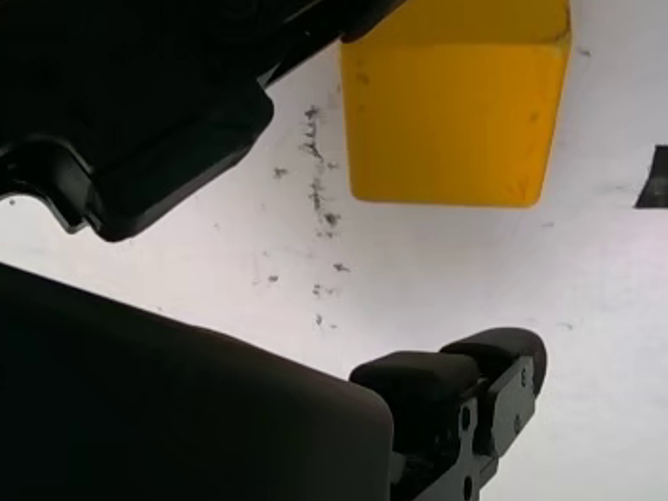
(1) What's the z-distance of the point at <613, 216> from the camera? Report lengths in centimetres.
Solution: 25.3 cm.
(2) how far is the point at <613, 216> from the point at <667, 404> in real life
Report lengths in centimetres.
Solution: 14.4 cm.
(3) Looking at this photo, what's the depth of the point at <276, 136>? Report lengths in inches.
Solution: 9.5 in.
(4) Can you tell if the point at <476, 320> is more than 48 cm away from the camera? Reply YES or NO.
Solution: NO.
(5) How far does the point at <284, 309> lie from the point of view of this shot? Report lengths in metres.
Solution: 0.329 m.
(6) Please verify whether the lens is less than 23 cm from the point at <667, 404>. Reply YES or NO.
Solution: NO.
